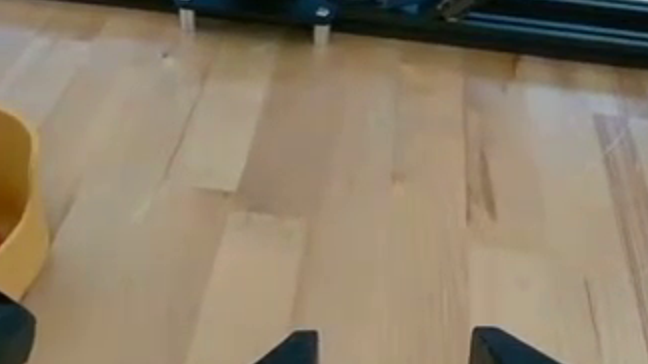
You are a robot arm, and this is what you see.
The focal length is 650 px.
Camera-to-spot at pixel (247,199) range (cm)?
The camera is 40 cm from the spot at pixel (247,199).
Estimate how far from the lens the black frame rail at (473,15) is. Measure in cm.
About 53 cm from the camera.
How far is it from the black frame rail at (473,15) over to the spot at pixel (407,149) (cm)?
Somewhere around 15 cm.
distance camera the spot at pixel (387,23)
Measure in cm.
The camera is 53 cm from the spot at pixel (387,23).
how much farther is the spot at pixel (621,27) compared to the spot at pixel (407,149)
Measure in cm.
Depth difference is 10 cm.
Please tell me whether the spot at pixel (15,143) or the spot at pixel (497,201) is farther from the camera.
It's the spot at pixel (497,201).
